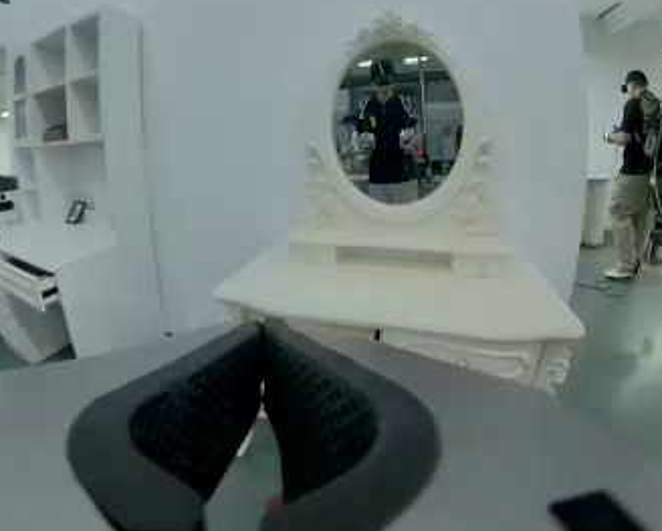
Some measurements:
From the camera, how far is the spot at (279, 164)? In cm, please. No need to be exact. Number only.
114
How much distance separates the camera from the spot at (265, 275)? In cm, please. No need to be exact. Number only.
103
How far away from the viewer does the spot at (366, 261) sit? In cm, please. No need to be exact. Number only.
112
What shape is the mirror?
Oval
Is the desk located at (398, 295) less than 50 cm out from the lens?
No.
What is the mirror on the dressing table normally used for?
Seeing your own reflection
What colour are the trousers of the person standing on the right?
The person's trousers are beige.
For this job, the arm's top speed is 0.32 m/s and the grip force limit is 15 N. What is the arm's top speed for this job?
The arm's top speed is 0.32 m/s.
